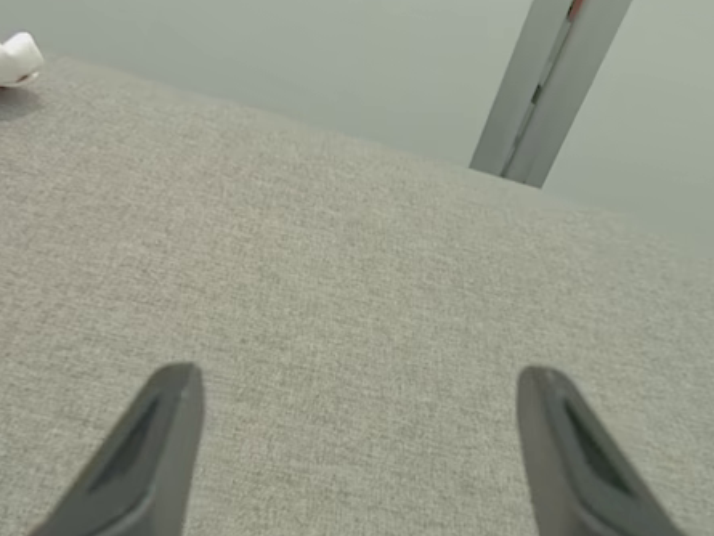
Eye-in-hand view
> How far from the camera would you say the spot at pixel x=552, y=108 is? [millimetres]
Approx. 725 millimetres
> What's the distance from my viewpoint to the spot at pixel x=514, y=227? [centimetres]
Approx. 37.8 centimetres
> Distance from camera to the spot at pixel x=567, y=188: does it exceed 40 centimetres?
Yes
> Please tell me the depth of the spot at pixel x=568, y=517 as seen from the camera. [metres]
Approx. 0.080 metres
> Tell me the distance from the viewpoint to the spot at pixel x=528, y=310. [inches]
Approx. 12.2 inches
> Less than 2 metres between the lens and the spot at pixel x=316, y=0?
Yes
